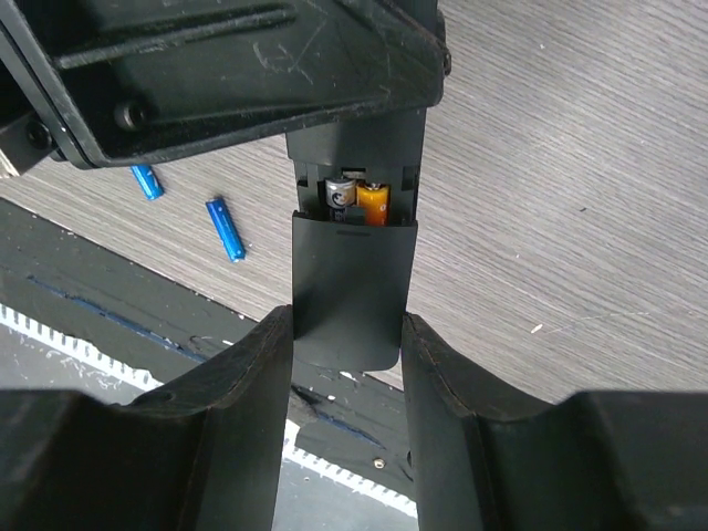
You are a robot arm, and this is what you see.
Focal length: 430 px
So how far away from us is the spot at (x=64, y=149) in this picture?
about 9.6 cm
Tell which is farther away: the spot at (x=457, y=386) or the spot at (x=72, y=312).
the spot at (x=72, y=312)
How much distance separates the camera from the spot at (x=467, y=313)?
about 28.0 cm
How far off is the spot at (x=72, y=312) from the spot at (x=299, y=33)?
about 34.7 cm
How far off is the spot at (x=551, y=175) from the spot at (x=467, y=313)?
about 9.9 cm
